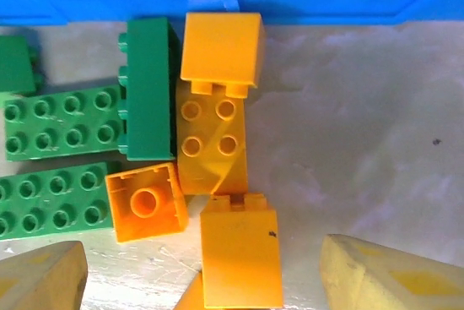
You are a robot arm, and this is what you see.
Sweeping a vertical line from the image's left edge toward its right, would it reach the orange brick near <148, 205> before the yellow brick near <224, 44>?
yes
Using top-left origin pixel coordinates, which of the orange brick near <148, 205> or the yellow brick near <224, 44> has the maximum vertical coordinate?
the orange brick
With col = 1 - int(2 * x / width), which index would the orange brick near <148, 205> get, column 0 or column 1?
column 1
